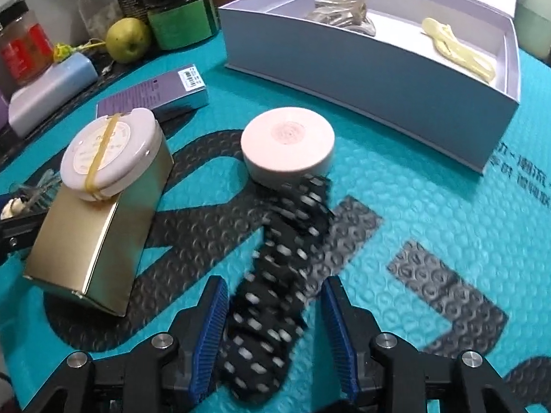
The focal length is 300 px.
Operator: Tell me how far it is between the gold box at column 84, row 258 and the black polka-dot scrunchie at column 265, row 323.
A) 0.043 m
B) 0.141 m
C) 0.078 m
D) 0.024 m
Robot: C)
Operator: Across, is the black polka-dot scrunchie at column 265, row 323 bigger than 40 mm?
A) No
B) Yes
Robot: A)
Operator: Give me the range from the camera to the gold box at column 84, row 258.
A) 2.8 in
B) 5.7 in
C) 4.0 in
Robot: C)
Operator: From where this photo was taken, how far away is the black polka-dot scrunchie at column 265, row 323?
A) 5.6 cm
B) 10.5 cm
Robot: B)
